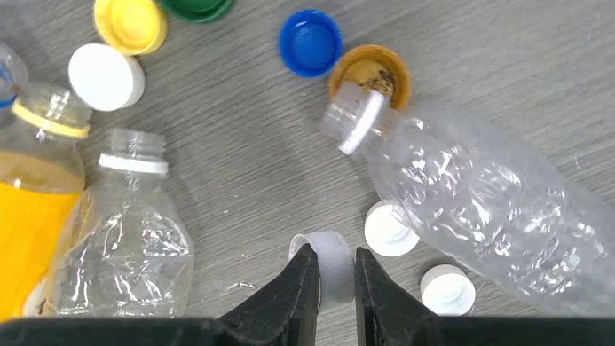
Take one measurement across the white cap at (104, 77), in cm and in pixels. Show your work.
Actual span ≈ 3.0 cm
Opposite edges: (90, 106), (118, 52)
Apparent span = √((118 − 90)² + (106 − 52)²) = 61 px
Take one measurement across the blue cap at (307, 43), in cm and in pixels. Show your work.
Actual span ≈ 3.1 cm
Opposite edges: (279, 43), (342, 43)
Apparent span = 342 − 279 = 63 px
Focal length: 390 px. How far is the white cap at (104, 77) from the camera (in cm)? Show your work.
Distance = focal length × actual span ÷ apparent span = 390 × 3.0 ÷ 61 = 19.2 cm
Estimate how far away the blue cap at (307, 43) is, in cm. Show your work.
Distance = focal length × actual span ÷ apparent span = 390 × 3.1 ÷ 63 = 19.2 cm
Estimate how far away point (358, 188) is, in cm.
22.1
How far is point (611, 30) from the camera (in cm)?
19.5
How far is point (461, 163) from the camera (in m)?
0.184
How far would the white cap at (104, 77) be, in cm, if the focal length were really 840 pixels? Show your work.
Distance = focal length × actual span ÷ apparent span = 840 × 3.0 ÷ 61 = 41.3 cm
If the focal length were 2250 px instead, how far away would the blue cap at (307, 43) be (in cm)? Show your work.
Distance = focal length × actual span ÷ apparent span = 2250 × 3.1 ÷ 63 = 110.7 cm
